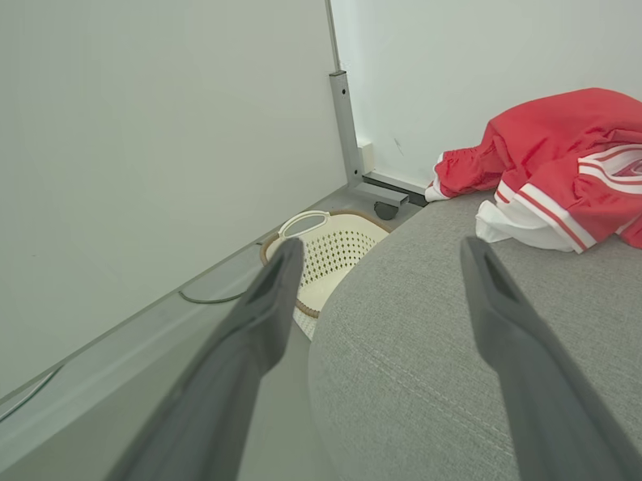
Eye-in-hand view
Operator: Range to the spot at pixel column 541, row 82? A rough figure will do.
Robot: 70 cm, roughly.
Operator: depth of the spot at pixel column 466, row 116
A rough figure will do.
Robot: I'd say 85 cm.
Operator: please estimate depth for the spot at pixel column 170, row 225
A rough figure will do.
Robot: It's 77 cm away.
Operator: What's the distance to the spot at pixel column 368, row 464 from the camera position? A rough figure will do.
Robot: Maybe 27 cm.
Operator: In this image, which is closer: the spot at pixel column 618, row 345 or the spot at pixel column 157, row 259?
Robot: The spot at pixel column 618, row 345 is nearer the lens.
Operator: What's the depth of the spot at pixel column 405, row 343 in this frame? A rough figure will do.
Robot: Looks like 30 cm.
